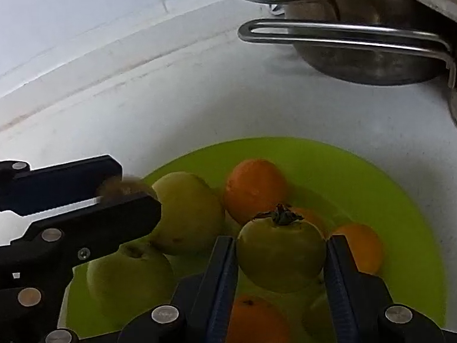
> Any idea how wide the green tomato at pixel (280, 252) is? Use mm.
29 mm
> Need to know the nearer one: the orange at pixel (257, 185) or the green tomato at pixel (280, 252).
the green tomato
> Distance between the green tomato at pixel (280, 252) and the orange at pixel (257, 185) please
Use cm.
10 cm
